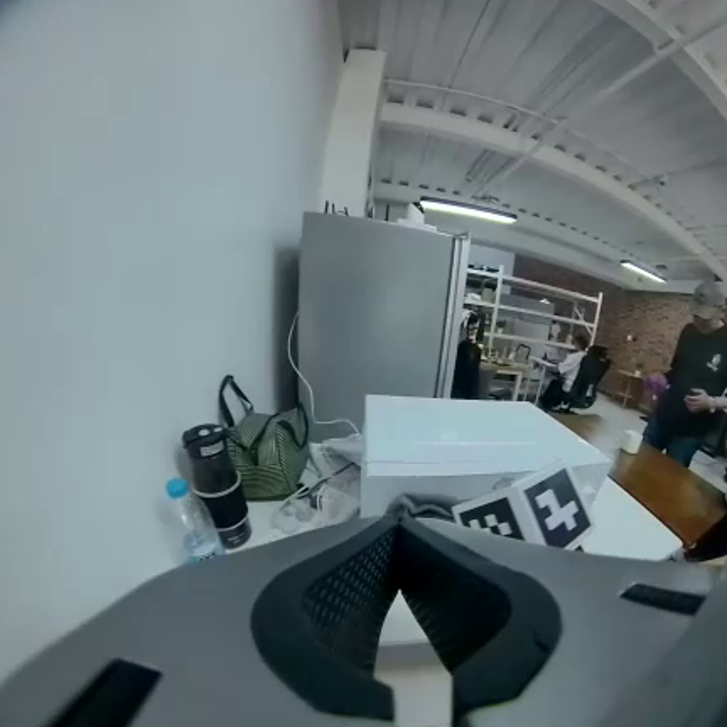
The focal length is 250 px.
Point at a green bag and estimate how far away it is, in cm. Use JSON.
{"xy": [265, 447], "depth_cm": 51.0}
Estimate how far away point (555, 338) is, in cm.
355.9
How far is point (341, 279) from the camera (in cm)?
76.5
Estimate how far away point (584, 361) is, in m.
2.988
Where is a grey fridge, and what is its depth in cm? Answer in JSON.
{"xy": [378, 285], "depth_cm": 79.6}
